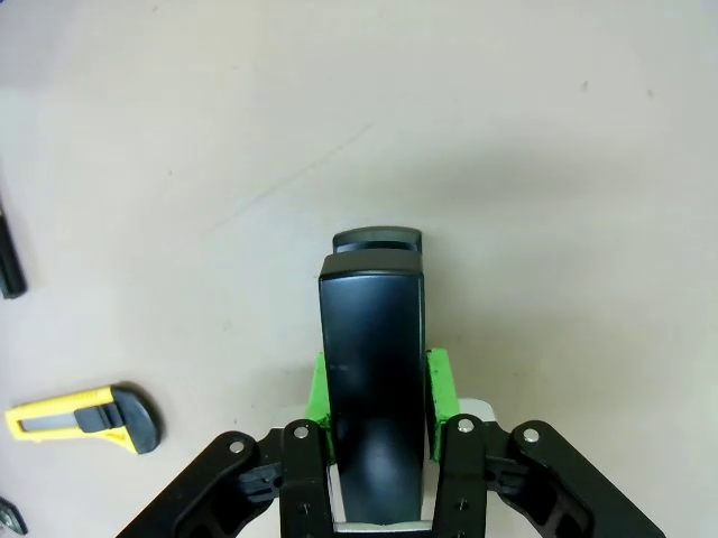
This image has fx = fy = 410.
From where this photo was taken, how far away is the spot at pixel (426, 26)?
approximately 14.2 cm
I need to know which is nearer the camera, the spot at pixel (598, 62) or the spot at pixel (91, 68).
the spot at pixel (598, 62)
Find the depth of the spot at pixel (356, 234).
approximately 13.2 cm
